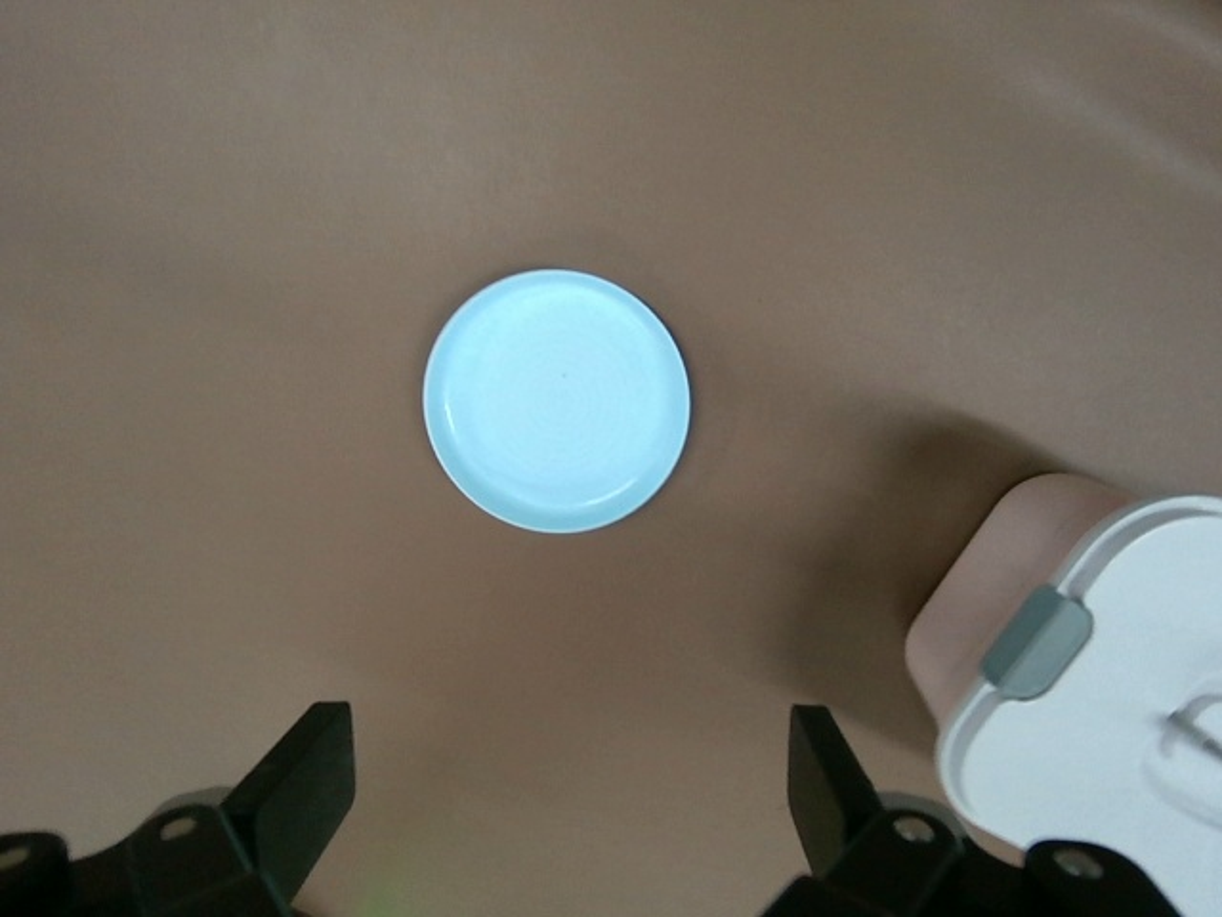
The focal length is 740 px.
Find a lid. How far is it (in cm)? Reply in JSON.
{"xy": [1089, 740], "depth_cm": 43.3}
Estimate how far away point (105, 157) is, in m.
0.492
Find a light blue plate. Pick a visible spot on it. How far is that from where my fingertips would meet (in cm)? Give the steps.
Where the fingertips would meet: at (570, 746), depth ≈ 16.4 cm
Light blue plate: at (558, 400), depth ≈ 53.1 cm
Ahead = object depth - fingertip depth = 53.1 - 16.4 = 36.7 cm
Right of the fingertips ≈ -3.2 cm
Down from the fingertips ≈ -11.0 cm
Straight-line distance = √(ahead² + right² + down²) = √(36.7² + (-3.2)² + (-11.0)²) = 38.4 cm
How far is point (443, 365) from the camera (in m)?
0.517
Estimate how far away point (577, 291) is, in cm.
50.6
